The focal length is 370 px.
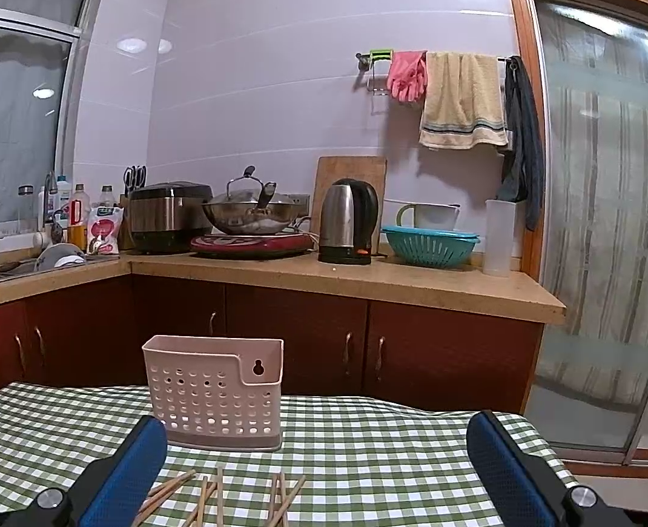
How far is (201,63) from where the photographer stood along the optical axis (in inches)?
61.14

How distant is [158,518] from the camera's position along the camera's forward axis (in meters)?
0.305

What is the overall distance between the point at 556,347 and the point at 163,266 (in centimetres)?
153.6

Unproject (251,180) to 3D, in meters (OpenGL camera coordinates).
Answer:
(-0.208, 0.242, -1.047)

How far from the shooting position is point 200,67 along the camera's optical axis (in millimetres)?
1557

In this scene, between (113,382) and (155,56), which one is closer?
(113,382)

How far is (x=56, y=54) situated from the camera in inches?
49.63

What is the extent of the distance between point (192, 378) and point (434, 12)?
1.478m

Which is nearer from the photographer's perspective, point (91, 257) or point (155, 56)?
point (91, 257)

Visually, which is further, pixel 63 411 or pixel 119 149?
pixel 119 149

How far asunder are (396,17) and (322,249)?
100.8 cm

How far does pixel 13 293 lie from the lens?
0.641m

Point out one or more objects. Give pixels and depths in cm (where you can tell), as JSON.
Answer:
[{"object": "small table", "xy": [404, 513], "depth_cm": 34.3}, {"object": "sliding glass door", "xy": [610, 234]}]

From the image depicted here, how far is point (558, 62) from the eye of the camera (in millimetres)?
1231

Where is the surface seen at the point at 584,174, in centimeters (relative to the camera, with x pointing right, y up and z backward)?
(109.4, 41.9, -126.2)

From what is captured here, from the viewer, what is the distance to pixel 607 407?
4.122ft

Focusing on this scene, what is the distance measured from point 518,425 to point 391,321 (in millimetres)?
338

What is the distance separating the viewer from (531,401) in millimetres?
1398
